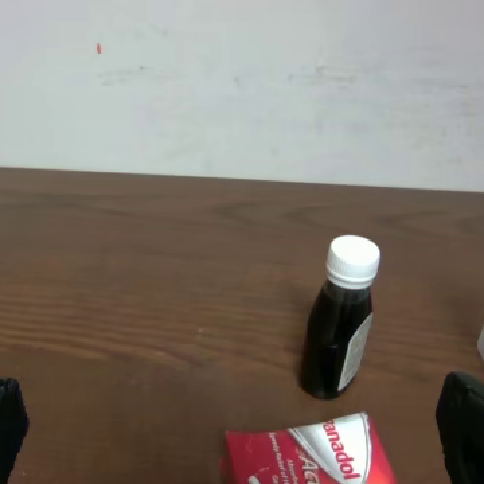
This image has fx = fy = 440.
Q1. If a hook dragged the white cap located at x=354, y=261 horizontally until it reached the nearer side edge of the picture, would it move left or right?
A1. right

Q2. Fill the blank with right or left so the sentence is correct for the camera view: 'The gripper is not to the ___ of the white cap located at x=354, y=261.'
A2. right

